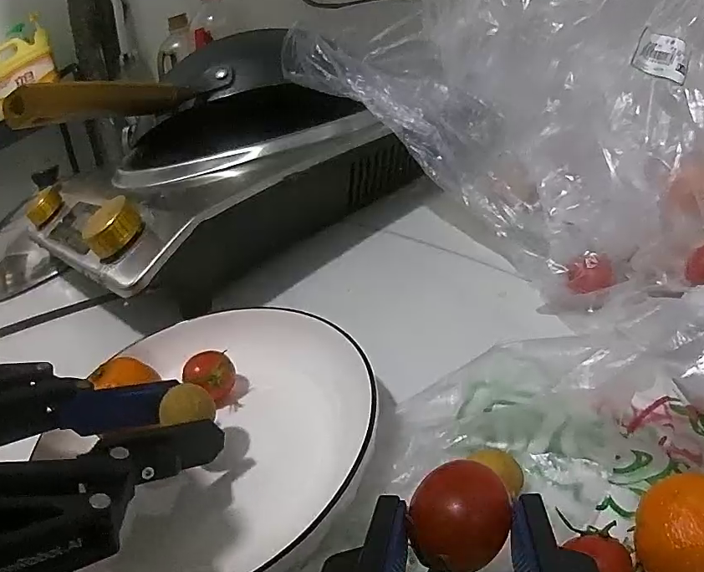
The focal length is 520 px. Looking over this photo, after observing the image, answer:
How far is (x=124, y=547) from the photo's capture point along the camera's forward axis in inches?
7.30

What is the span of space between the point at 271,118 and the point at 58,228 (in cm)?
21.5

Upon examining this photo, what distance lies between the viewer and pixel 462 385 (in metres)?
0.203

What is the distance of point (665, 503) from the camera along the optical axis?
12.6 cm

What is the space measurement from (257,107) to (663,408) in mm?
411

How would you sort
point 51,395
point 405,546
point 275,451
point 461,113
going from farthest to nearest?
point 461,113 → point 275,451 → point 51,395 → point 405,546

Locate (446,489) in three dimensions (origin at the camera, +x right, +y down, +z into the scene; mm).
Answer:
(21, 47, 110)

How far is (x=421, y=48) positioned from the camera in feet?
1.415

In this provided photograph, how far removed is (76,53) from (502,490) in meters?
1.208

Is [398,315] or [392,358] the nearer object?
[392,358]

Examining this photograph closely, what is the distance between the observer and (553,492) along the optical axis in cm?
17.4

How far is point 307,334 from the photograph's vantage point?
256 millimetres

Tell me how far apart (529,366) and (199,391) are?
134mm

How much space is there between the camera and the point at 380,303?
0.324 metres

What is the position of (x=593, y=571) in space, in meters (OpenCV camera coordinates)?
(0.043, 0.052, 0.076)

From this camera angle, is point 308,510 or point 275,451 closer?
point 308,510

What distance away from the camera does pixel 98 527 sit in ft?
0.403

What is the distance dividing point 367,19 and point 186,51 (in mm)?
457

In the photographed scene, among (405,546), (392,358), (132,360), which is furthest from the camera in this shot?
(392,358)

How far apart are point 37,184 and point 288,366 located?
0.563 m

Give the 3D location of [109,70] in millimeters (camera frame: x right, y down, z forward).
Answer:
(-548, -485, 978)

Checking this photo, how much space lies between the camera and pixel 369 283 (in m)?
0.347
